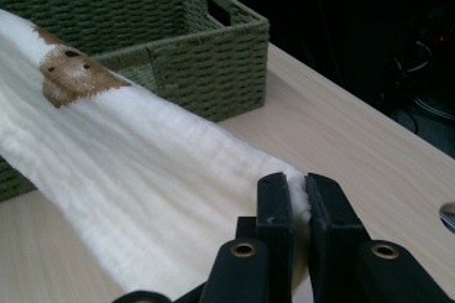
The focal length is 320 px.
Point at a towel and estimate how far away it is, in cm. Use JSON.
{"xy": [148, 174], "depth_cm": 11.3}
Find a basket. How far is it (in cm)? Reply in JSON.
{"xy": [185, 46], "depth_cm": 34.1}
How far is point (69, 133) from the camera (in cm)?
12.2
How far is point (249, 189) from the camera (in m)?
0.10
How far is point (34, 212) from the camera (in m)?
0.32
